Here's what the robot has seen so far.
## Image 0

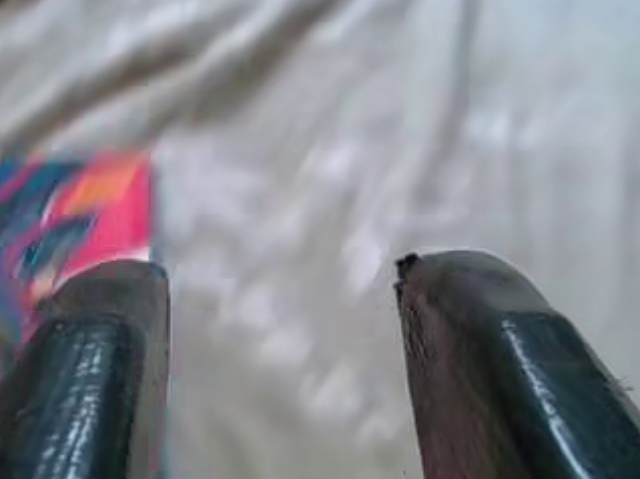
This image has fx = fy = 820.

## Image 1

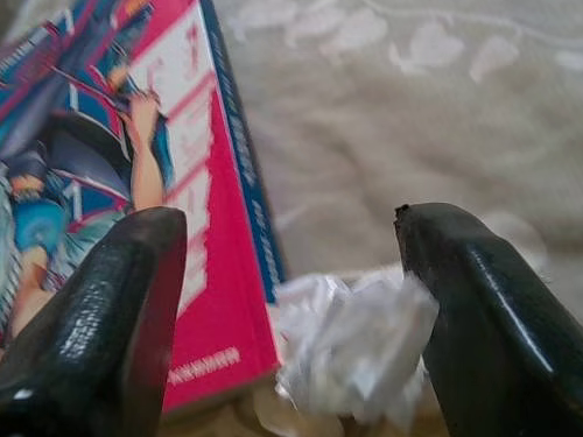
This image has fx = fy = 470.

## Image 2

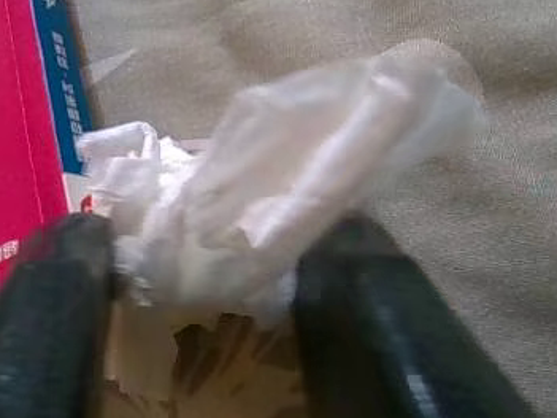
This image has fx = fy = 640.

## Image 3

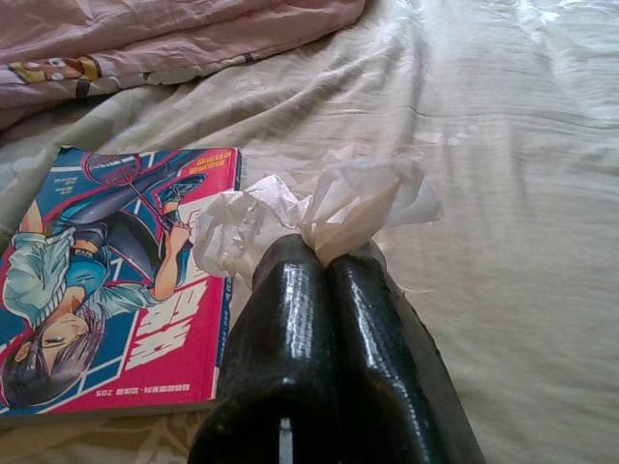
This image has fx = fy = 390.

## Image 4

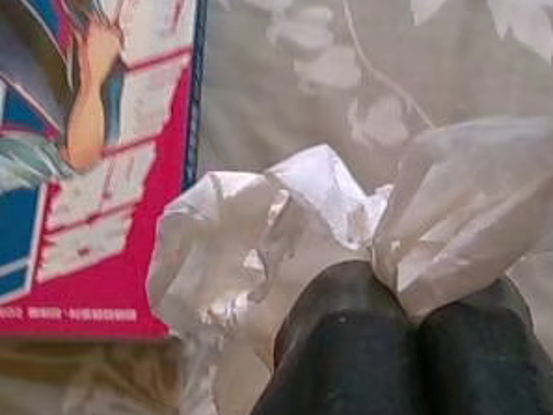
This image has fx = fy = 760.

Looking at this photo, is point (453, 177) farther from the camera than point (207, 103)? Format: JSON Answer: {"result": false}
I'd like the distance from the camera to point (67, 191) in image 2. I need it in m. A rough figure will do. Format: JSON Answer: {"result_m": 0.11}
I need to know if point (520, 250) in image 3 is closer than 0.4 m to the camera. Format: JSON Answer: {"result": true}
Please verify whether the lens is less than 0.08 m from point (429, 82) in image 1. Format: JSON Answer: {"result": false}
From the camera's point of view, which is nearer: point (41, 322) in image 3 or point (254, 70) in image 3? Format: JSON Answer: {"result": "point (41, 322) in image 3"}
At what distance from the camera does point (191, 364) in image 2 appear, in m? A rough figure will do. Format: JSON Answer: {"result_m": 0.12}
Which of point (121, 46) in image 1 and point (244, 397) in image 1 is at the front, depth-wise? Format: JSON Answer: {"result": "point (244, 397) in image 1"}
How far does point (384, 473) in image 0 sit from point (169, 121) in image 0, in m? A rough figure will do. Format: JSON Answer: {"result_m": 0.21}
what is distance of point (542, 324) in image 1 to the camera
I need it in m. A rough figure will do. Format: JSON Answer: {"result_m": 0.06}
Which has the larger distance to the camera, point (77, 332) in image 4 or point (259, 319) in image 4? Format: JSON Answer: {"result": "point (77, 332) in image 4"}
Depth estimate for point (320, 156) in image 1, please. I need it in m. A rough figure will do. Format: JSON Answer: {"result_m": 0.17}
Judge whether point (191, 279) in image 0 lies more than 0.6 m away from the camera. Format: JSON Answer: {"result": false}
